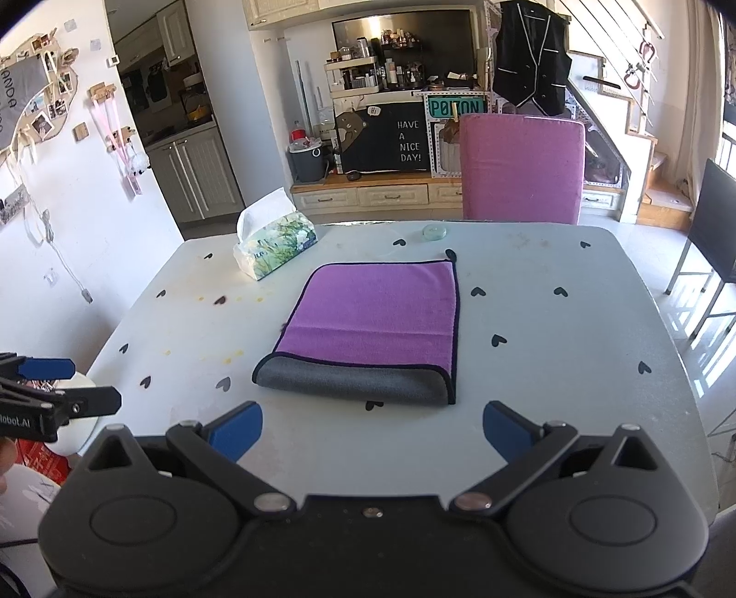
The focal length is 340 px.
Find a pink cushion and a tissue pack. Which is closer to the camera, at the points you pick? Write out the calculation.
Pink cushion: pixel (522, 164), depth: about 168.1 cm
Tissue pack: pixel (282, 239), depth: about 70.2 cm
Depths: 70.2 < 168.1
Answer: tissue pack
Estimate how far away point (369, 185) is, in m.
2.21
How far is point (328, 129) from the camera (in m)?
2.34
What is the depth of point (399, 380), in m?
0.47
